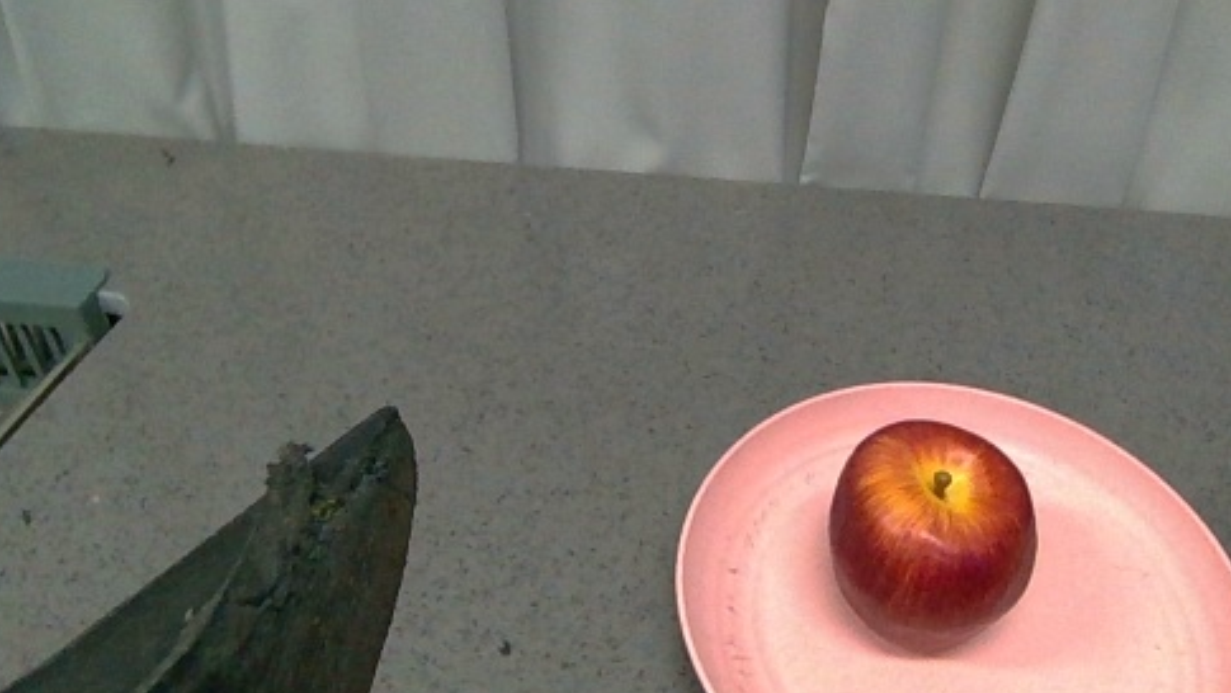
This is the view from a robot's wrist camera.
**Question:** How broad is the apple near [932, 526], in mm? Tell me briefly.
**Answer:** The width across the apple near [932, 526] works out to 76 millimetres.

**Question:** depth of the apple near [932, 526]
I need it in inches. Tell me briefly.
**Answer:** In this image, the depth of the apple near [932, 526] is roughly 14.3 inches.

